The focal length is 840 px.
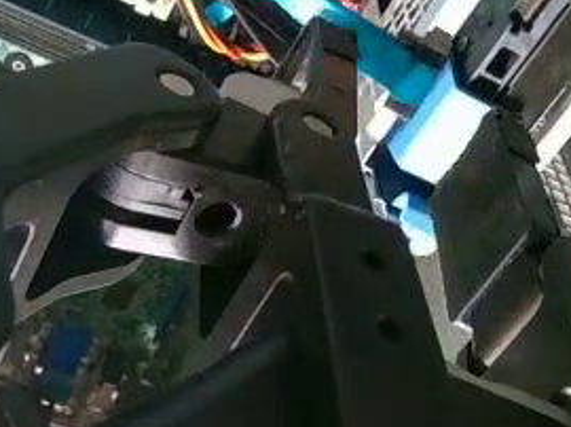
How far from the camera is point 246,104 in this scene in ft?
0.380

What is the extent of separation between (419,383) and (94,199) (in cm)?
4.6

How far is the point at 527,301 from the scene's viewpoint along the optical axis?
0.114 m

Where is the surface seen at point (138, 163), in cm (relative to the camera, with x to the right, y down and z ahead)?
(-1.7, -0.6, 10.0)

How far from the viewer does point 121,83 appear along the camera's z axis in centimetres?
10.3

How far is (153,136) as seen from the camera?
0.099m

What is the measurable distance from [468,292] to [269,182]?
3.9 centimetres

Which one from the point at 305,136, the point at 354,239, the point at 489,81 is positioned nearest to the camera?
the point at 354,239

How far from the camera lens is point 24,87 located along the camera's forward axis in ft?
0.313

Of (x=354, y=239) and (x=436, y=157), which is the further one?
(x=436, y=157)

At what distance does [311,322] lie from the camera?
0.082m

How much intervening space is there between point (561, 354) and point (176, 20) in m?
0.260

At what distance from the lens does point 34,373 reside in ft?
1.471

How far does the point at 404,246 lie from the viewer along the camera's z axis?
0.095 m

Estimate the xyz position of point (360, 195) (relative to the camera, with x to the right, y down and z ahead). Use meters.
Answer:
(0.010, -0.002, 0.108)

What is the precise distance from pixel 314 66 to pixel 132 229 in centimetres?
4.9

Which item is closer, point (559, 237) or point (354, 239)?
point (354, 239)

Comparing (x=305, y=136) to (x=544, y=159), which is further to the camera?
(x=544, y=159)

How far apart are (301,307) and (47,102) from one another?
36 mm

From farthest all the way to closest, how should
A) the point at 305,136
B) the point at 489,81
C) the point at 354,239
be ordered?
the point at 489,81 > the point at 305,136 > the point at 354,239

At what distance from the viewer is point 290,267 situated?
0.093 metres

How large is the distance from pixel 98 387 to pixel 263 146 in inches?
14.78

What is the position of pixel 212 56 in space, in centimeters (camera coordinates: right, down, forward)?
(-2.9, -6.3, 33.6)
